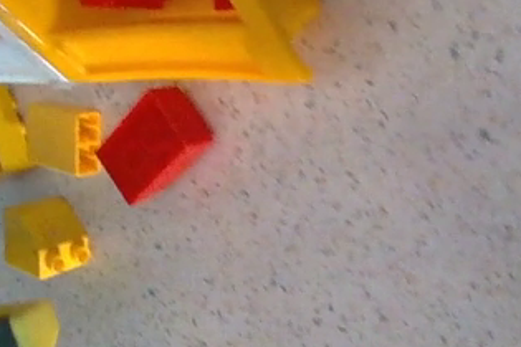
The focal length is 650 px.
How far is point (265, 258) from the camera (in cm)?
29.3
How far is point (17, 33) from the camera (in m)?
0.258
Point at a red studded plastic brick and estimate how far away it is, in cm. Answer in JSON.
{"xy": [164, 133], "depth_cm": 27.9}
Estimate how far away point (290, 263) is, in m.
0.287
